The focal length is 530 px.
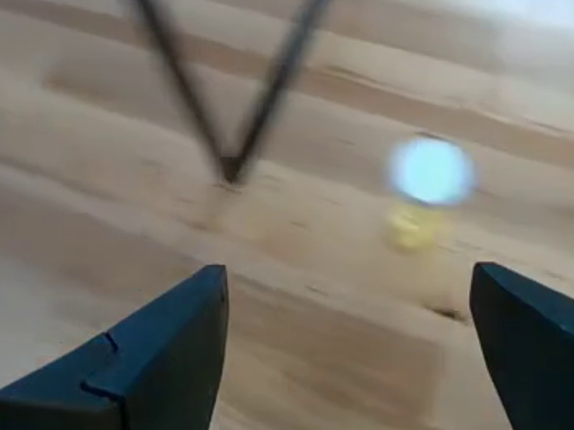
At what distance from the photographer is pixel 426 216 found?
0.843 ft

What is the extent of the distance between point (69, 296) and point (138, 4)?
180 millimetres

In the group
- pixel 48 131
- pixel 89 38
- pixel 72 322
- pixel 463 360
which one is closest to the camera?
pixel 463 360

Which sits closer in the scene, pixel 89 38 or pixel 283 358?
pixel 283 358

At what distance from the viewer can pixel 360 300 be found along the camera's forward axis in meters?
0.245

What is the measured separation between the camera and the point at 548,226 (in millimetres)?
250

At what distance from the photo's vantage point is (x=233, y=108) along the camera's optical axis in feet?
0.949

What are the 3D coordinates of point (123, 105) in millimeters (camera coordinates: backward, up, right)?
(-294, 61, -90)

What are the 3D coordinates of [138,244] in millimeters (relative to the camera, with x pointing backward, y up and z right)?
(-264, -14, -72)

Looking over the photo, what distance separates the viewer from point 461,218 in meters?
0.256

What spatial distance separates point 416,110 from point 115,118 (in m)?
0.163

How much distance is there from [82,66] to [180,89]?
0.061 meters

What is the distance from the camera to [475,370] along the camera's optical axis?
0.230 meters

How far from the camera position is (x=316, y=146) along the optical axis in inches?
10.90

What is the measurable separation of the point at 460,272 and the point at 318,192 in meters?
0.078

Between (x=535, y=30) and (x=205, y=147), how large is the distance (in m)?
0.199

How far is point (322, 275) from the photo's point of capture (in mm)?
251

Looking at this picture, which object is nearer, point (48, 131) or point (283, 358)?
point (283, 358)

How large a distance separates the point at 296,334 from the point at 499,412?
0.302 feet

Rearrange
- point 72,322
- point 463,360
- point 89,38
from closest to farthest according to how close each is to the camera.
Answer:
point 463,360, point 72,322, point 89,38

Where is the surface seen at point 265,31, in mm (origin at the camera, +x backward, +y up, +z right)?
(-307, 107, -12)

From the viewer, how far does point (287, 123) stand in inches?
11.15

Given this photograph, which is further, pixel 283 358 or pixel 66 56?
pixel 66 56
